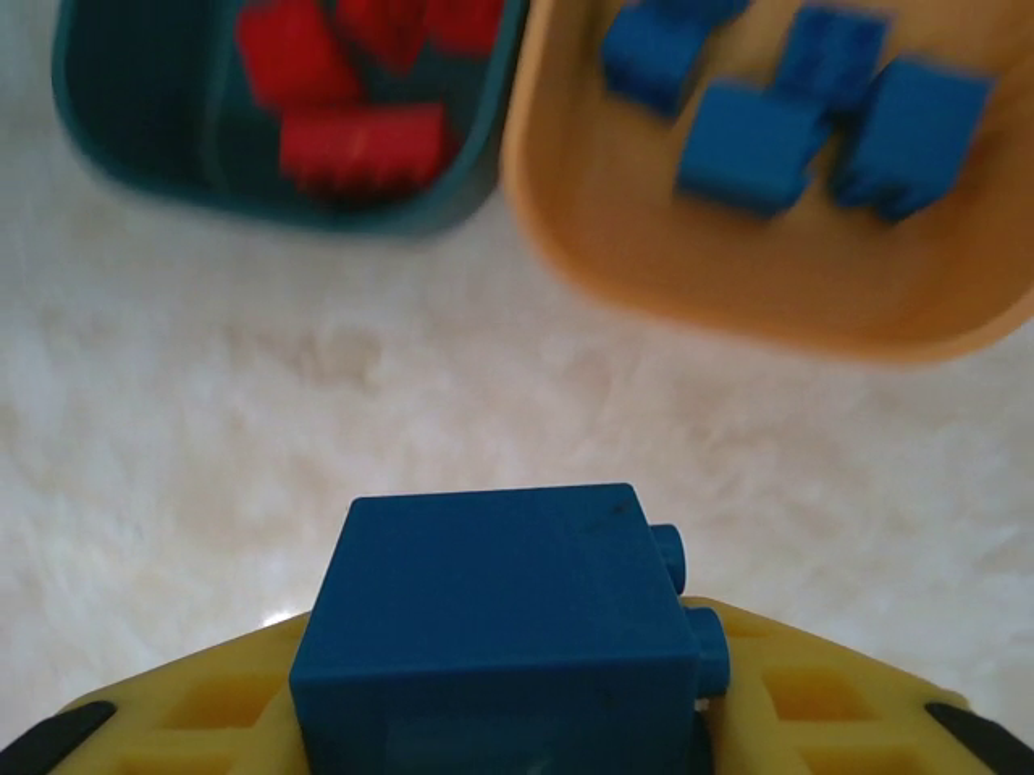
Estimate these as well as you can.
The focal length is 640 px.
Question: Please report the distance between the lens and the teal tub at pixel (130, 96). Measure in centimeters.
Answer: Somewhere near 24.2 centimeters.

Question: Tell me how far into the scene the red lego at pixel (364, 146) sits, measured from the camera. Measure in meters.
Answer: It's about 0.236 meters away.

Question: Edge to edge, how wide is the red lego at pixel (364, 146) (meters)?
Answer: Just about 0.030 meters.

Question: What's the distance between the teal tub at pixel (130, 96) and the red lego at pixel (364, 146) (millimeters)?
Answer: approx 95 millimeters

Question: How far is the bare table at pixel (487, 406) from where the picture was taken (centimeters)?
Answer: Around 26.4 centimeters.

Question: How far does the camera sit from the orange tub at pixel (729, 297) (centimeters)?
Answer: It's 24.3 centimeters away.

